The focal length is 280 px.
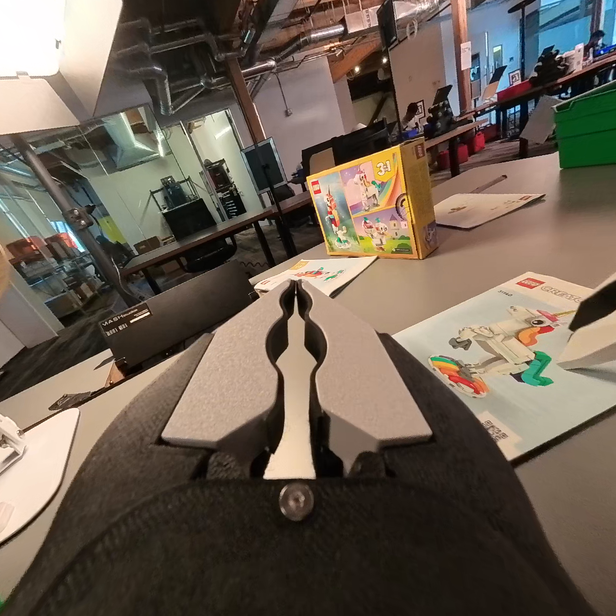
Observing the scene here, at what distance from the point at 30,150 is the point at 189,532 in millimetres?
686

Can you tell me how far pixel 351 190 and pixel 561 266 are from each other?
0.259m

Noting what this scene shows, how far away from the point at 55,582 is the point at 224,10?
17.437 ft

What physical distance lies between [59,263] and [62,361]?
113.03 inches

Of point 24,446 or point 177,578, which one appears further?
point 24,446

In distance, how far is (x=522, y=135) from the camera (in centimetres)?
358.0

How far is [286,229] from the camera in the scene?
229.1 cm

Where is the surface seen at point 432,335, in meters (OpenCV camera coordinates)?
(0.106, 0.023, 0.243)

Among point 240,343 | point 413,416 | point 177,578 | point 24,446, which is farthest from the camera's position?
point 24,446

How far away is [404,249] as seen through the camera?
1.283 ft

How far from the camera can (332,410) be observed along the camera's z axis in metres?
0.071

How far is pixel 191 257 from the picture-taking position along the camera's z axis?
284.4 centimetres

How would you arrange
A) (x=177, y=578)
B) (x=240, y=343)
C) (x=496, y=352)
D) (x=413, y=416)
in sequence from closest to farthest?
(x=177, y=578) → (x=413, y=416) → (x=240, y=343) → (x=496, y=352)

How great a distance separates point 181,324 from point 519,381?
1.503ft

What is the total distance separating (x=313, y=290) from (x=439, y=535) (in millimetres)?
89

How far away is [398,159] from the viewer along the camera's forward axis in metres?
0.332

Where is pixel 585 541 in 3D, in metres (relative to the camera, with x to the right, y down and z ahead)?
(0.107, 0.090, 0.111)

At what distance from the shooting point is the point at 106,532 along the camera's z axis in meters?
0.046

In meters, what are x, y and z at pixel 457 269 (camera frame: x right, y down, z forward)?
(0.172, -0.045, 0.328)

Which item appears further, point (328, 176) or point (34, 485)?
point (328, 176)

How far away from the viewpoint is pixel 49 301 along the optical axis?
4.394m

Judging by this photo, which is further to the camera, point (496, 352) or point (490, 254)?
point (490, 254)

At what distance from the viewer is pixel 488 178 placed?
24.58 inches
